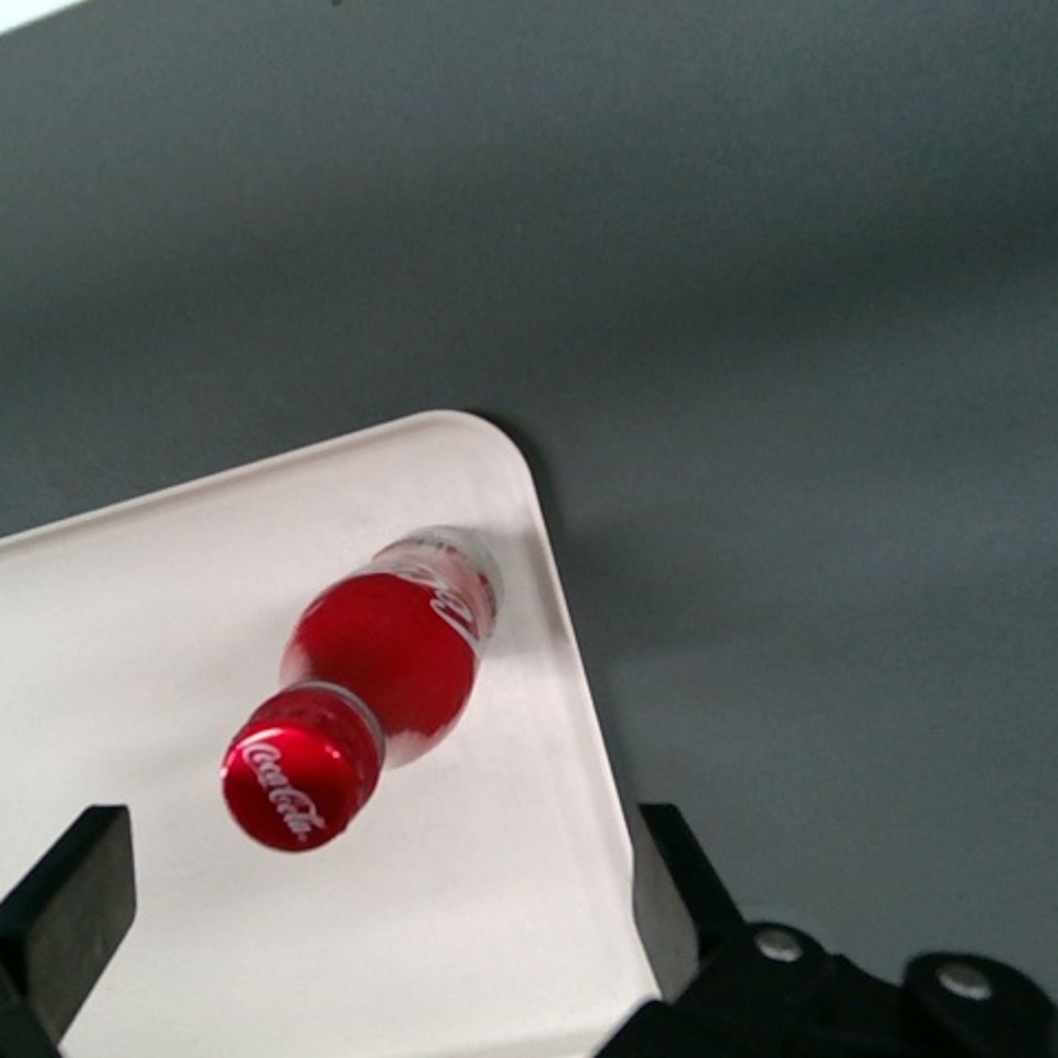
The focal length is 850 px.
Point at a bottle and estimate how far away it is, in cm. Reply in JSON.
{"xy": [380, 662], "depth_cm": 21.4}
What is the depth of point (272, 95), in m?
0.322
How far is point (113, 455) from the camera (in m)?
0.344
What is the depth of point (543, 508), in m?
0.326
